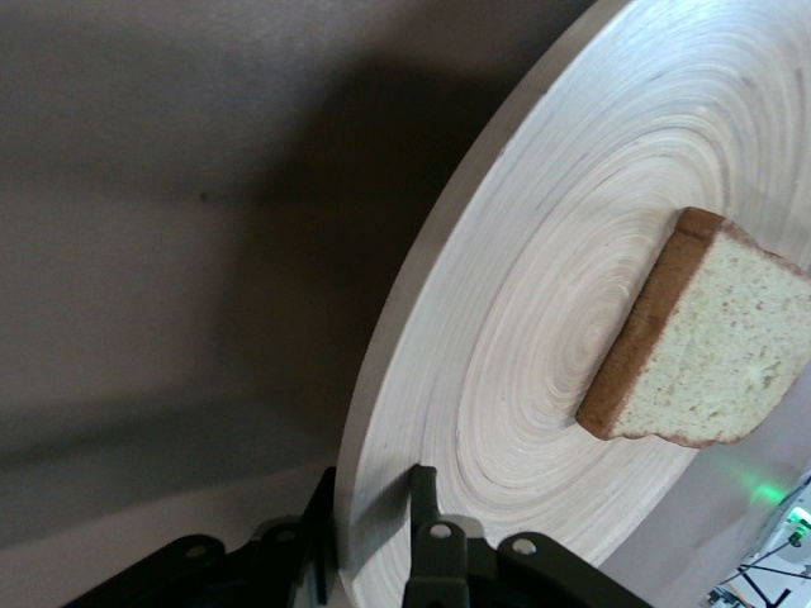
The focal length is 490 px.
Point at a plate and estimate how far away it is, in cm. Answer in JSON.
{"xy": [534, 380], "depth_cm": 18.8}
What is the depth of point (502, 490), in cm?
20.3
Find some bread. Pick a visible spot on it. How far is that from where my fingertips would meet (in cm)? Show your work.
Where the fingertips would meet: pixel (378, 495), depth ≈ 16.4 cm
Bread: pixel (703, 342), depth ≈ 22.0 cm
Forward = object depth - fingertip depth = 22.0 - 16.4 = 5.6 cm
Right of the fingertips ≈ 14.3 cm
Down from the fingertips ≈ -4.7 cm
Distance = √(forward² + right² + down²) = √(5.6² + 14.3² + (-4.7)²) = 16.1 cm
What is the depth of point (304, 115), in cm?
12.0
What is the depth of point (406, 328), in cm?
10.5
